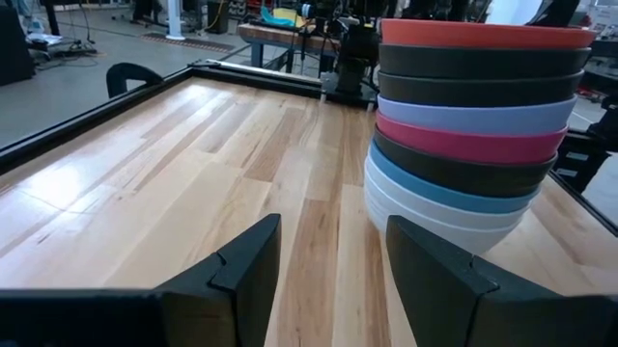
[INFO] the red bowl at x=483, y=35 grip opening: 13 mm
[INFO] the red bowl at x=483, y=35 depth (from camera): 182 mm
